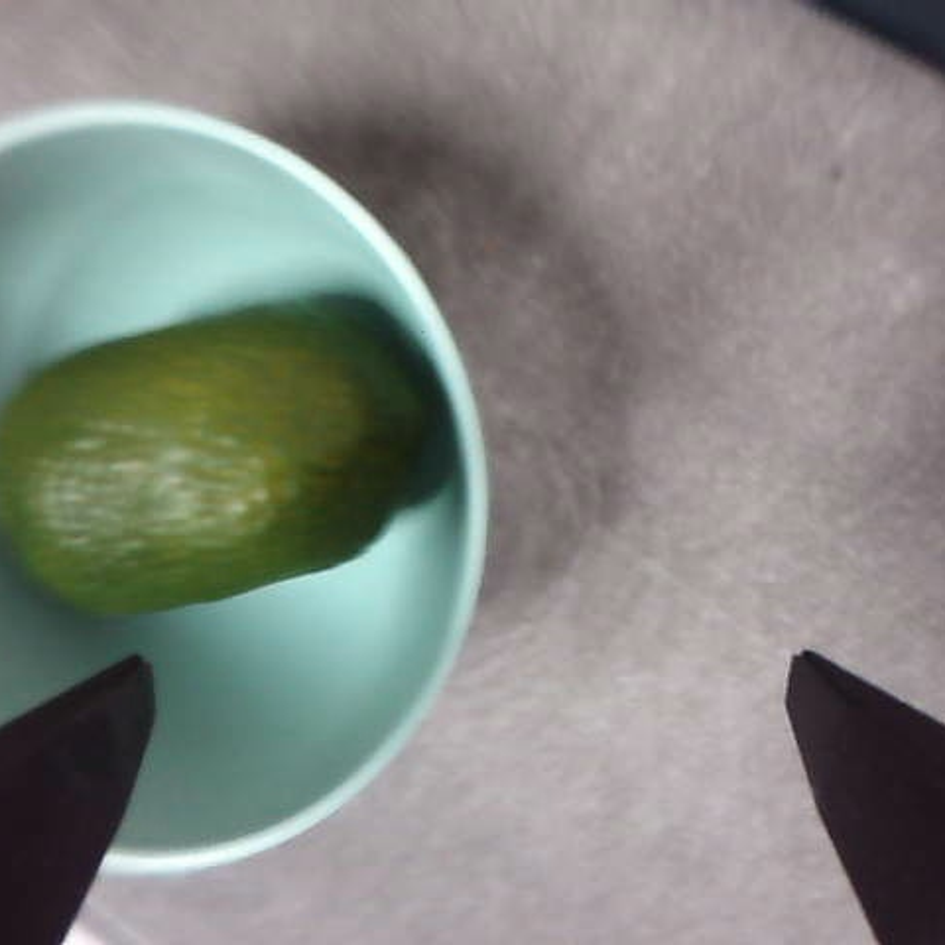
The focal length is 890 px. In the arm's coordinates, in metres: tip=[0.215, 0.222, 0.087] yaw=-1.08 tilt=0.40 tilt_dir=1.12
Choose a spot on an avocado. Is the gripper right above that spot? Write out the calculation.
Avocado: pixel (207, 483)
Going straight down, the gripper lands at: (544, 598)
Error right in the image ≈ -0.045 m
Error up in the image ≈ 0.026 m
Image right, in the arm's axes = (cos(yaw), sin(yaw)) = (cos(-1.08), sin(-1.08)) = (0.471, -0.882)
Image up, in the arm's axes = (-sin(yaw), cos(yaw)) = (0.882, 0.471)
Move = error right · image right + error up · image up = -0.045 · (0.471, -0.882) + 0.026 · (0.882, 0.471) = (0.002, 0.052) m
Goal = tip + move = (0.215, 0.222) + (0.002, 0.052) = (0.217, 0.274) m
Distance to move = √(0.002² + 0.052²) = 0.052 m
Lined up (within 0.02 m)? 0.052 ≥ 0.02, so no
